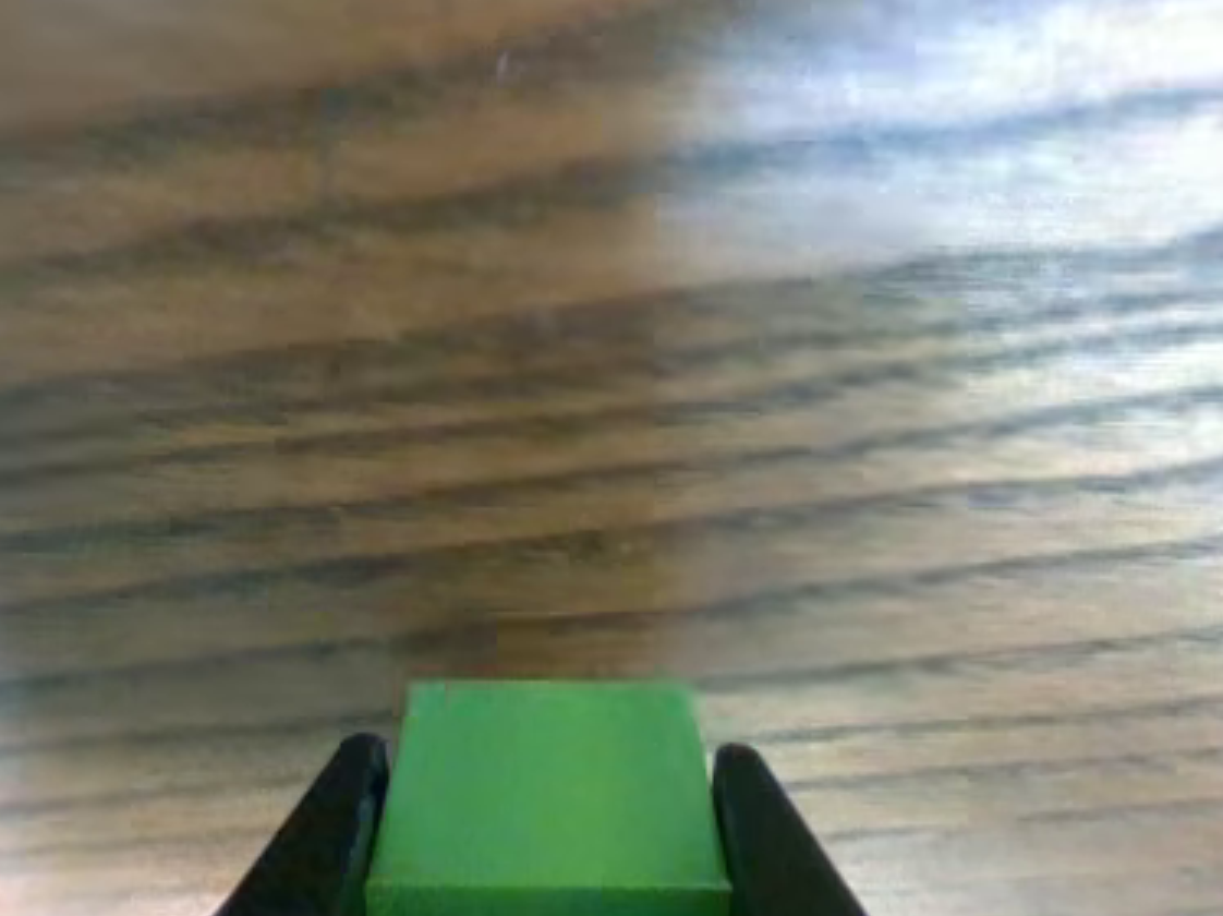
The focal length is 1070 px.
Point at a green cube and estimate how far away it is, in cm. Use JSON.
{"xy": [544, 881], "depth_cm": 7.6}
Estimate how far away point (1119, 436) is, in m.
0.10
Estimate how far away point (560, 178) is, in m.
0.09
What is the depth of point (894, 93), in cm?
9.1
